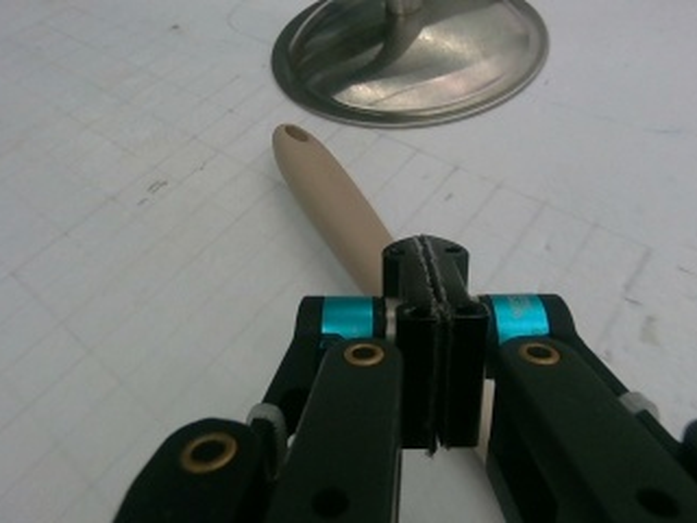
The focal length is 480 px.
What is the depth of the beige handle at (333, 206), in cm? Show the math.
Physical size ≈ 2.1 cm
Endpoints: (312, 221), (358, 189)
Size in pixels = √((358 − 312)² + (221 − 189)²) = 56 px
Distance = focal length × physical size ÷ size in pixels = 480 × 2.1 ÷ 56 = 18.0 cm
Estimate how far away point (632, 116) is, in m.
0.20
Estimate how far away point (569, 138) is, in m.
0.20
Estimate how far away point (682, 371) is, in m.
0.14
